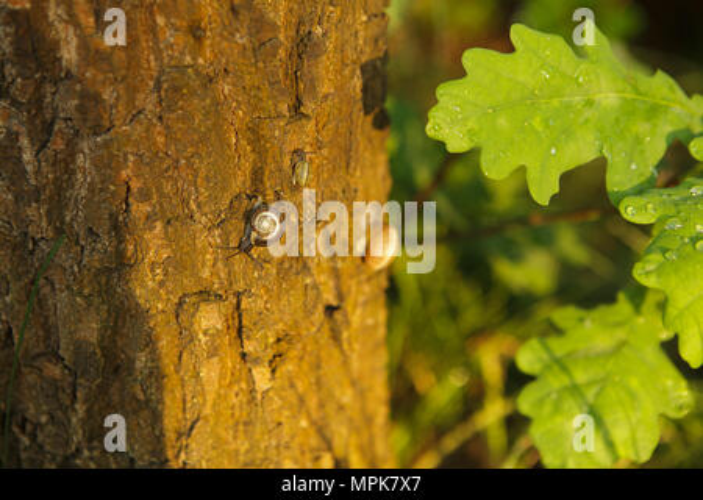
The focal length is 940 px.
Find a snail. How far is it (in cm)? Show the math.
Pixel: (258, 230)
Edges: (231, 257), (272, 210)
Size in pixels = √((272 − 231)² + (257 − 210)²) = 62 px
True size ≈ 2.3 cm
Distance = focal length × true size ÷ size in pixels = 940 × 2.3 ÷ 62 = 34.9 cm
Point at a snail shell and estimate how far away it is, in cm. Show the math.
Pixel: (383, 249)
Edges: (371, 267), (396, 228)
Size in pixels = √((396 − 371)² + (267 − 228)²) = 46 px
True size ≈ 1.9 cm
Distance = focal length × true size ÷ size in pixels = 940 × 1.9 ÷ 46 = 38.8 cm
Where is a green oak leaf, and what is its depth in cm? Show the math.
Pixel: (602, 383)
Edges: (547, 466), (656, 297)
Size in pixels = √((656 − 547)² + (466 − 297)²) = 201 px
True size ≈ 8.5 cm
Distance = focal length × true size ÷ size in pixels = 940 × 8.5 ÷ 201 = 39.8 cm
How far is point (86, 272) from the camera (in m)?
0.342
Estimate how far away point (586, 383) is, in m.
0.396
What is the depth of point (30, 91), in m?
0.321
